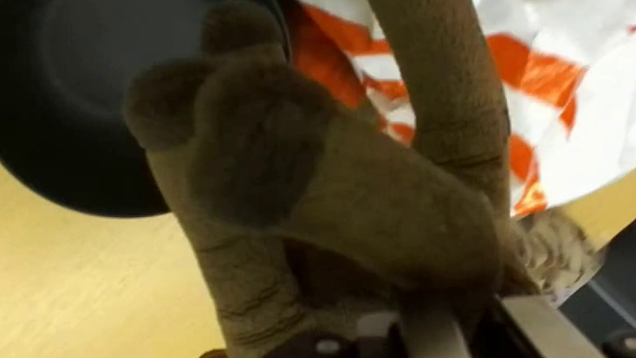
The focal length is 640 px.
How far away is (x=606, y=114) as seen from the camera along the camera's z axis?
0.364 metres

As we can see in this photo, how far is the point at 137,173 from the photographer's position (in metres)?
0.405

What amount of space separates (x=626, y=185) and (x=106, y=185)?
0.569m

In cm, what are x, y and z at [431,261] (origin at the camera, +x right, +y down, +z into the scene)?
(2.2, 1.6, 12.5)

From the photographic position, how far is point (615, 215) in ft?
2.408

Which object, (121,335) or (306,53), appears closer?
(306,53)

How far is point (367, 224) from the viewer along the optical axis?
11.8 cm

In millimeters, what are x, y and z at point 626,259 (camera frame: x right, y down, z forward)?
(395, 104, 807)

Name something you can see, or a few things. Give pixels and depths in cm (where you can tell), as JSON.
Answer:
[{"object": "moose", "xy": [363, 203]}, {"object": "black bowl", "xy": [60, 125], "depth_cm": 38.9}]

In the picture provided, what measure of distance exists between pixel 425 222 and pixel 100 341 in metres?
0.472

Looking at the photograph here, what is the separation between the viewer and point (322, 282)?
15.9 cm

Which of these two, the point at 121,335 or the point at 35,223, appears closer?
the point at 35,223

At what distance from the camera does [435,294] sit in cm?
13.4

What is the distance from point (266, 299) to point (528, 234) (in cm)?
38.1

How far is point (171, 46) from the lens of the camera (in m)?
0.406

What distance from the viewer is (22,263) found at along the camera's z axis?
0.458 m

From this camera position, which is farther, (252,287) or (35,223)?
(35,223)

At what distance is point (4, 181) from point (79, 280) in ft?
0.339
